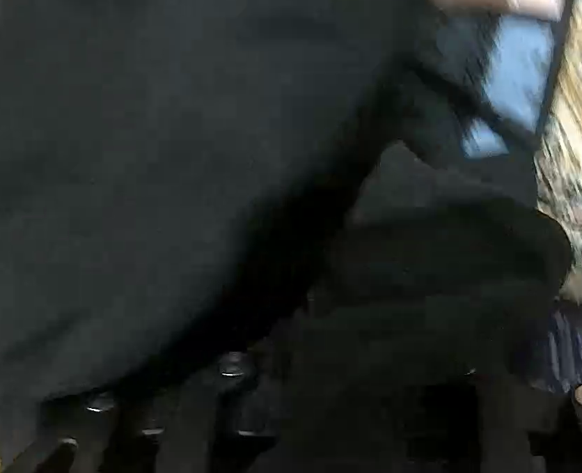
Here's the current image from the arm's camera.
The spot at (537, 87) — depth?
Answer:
~10.9cm
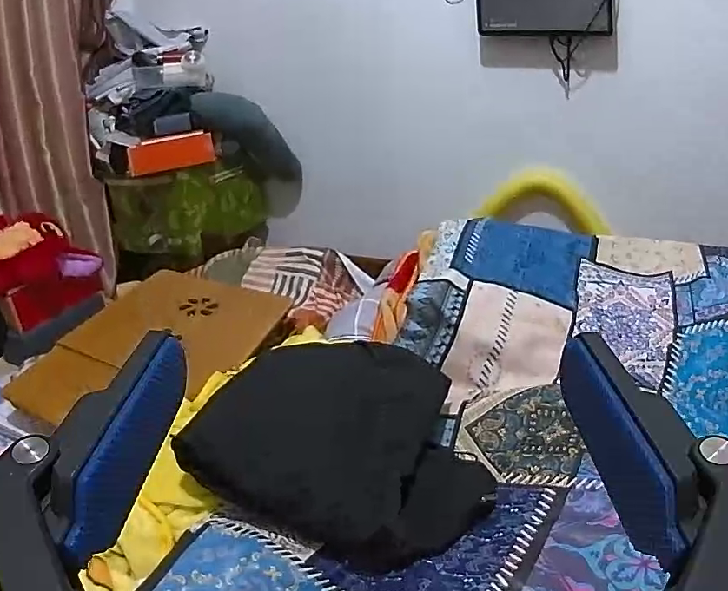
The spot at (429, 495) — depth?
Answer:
~49.5cm
